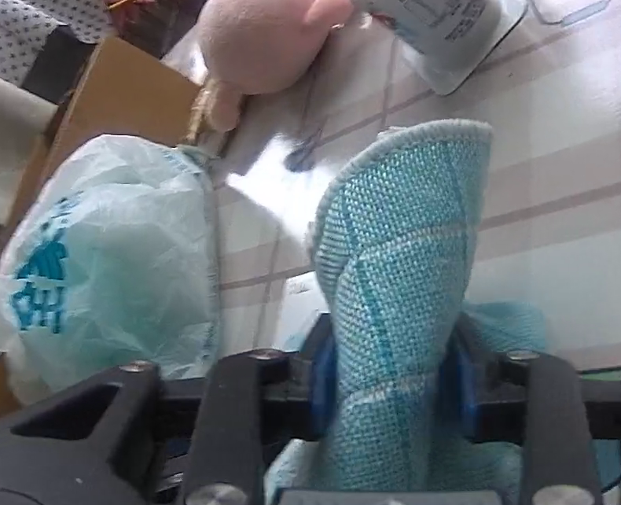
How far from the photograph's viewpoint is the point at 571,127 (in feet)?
0.627

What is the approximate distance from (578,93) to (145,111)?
17.02 inches

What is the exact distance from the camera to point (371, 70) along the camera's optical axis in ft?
1.010

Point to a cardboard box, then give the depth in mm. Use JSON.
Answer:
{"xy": [107, 120], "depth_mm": 510}

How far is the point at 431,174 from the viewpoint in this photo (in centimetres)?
11.0

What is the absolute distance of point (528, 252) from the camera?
0.189 meters

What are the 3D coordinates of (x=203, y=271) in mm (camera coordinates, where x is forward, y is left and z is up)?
(326, 59, -11)

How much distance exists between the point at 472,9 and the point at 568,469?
217 mm

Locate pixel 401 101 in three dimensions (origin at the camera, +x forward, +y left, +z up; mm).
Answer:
(276, -43, 72)

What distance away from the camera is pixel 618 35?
0.610ft

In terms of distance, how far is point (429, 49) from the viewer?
0.793 feet

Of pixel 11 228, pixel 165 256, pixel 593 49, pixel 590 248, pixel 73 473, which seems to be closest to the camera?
pixel 73 473

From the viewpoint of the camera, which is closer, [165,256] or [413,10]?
[413,10]

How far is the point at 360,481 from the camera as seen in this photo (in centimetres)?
10.1

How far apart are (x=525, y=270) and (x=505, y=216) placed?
0.079ft

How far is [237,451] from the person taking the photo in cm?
7.1

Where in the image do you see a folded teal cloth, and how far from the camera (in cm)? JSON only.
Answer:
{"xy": [406, 278], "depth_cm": 10.8}

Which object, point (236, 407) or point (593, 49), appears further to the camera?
point (593, 49)

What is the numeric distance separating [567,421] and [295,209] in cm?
25.2
